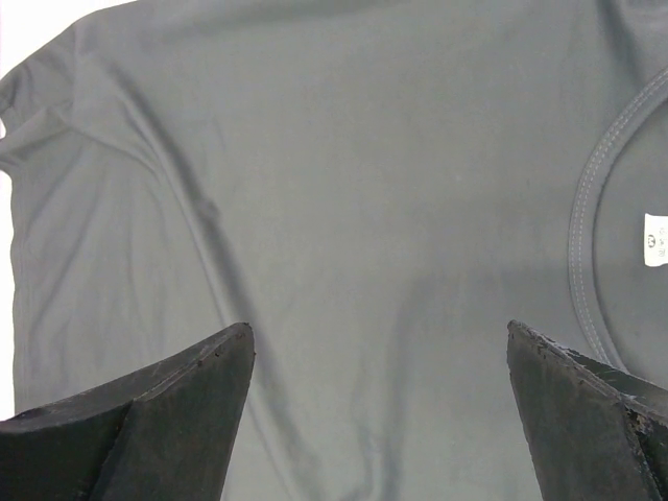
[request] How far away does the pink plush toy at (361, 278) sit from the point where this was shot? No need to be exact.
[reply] Not in frame.
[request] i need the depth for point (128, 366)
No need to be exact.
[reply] 40 centimetres.
